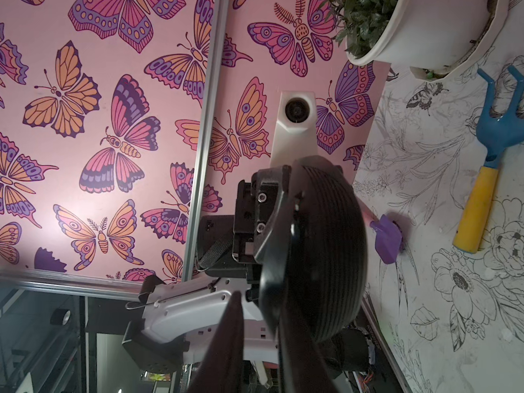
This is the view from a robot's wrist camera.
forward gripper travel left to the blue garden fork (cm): 22.9
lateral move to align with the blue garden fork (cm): 28.6 to the right
